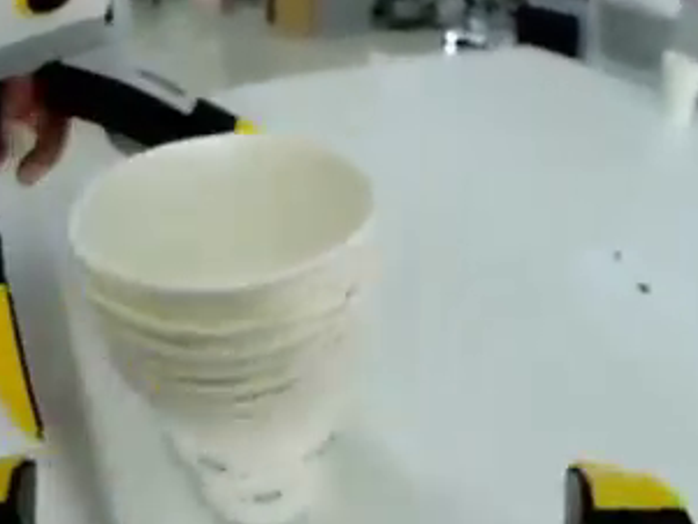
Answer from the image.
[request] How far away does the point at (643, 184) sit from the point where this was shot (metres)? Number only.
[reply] 0.395
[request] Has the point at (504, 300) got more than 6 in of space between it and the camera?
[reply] Yes.
